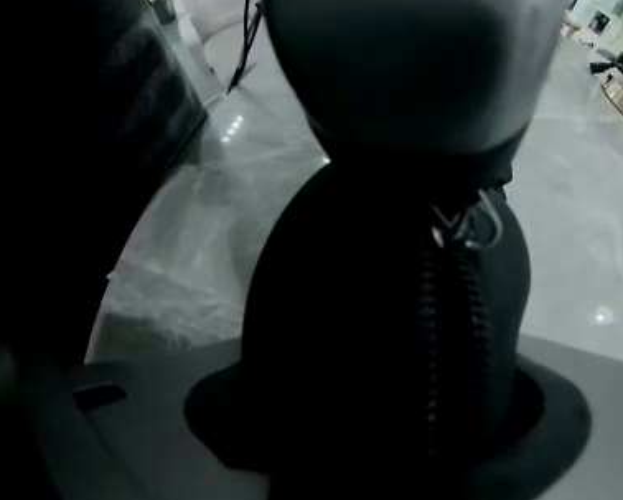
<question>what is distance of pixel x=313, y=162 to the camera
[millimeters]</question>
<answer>154 millimeters</answer>
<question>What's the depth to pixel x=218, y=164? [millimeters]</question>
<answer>161 millimeters</answer>
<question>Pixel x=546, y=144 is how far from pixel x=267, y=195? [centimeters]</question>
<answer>22.2 centimeters</answer>
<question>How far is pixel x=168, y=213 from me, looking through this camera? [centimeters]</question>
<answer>15.1 centimeters</answer>
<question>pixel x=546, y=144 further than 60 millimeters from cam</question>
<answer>yes</answer>
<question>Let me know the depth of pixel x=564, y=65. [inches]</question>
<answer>6.6 inches</answer>
